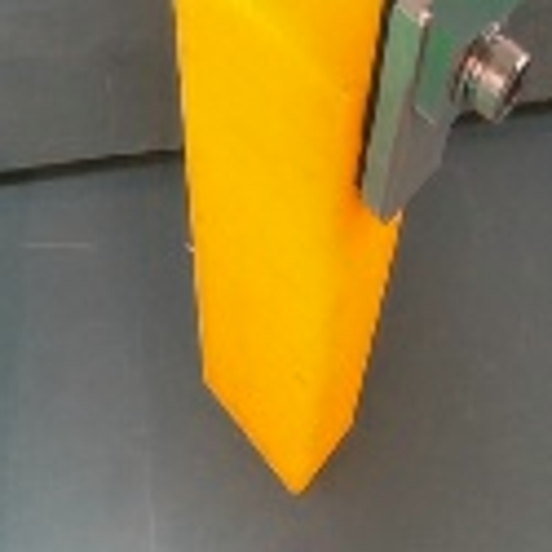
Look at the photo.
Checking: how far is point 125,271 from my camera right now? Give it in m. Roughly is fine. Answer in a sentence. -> From the viewpoint of this photo, point 125,271 is 0.28 metres away.
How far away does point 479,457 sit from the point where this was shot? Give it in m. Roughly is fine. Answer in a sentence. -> Point 479,457 sits 0.25 metres from the camera.
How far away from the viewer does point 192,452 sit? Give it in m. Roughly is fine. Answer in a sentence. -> The estimated depth of point 192,452 from the camera is 0.25 metres.
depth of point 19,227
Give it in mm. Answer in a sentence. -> The camera is separated from point 19,227 by 284 millimetres.
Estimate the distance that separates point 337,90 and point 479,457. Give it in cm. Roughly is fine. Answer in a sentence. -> The straight-line distance between point 337,90 and point 479,457 is 16 centimetres.
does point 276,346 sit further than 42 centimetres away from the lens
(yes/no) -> no
